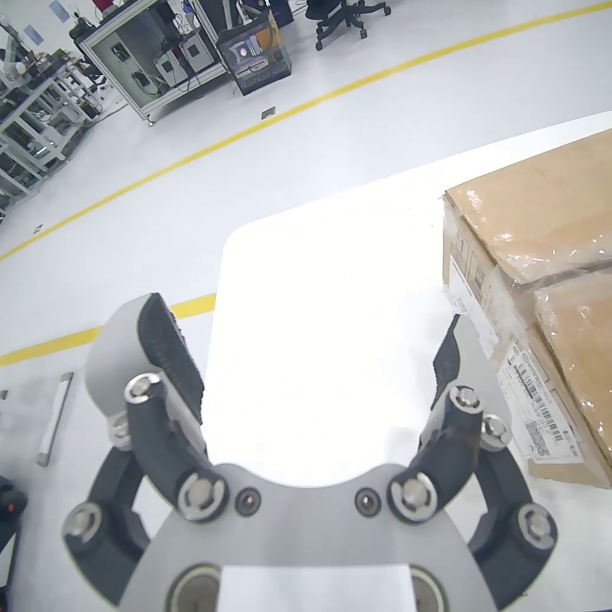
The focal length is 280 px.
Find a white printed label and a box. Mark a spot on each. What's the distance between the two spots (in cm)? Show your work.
White printed label: at (542, 433), depth ≈ 21.1 cm
Box: at (542, 235), depth ≈ 20.2 cm
Offset in the image plane ≈ 15.4 cm
Depth offset = 21.1 - 20.2 = 0.9 cm
Total distance = sqrt(offset in the image plane^2 + depth offset^2) = sqrt(15.4^2 + 0.9^2) = 15.4 cm
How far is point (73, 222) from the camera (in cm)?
241.6
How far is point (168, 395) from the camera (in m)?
0.086
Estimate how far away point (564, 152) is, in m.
0.227
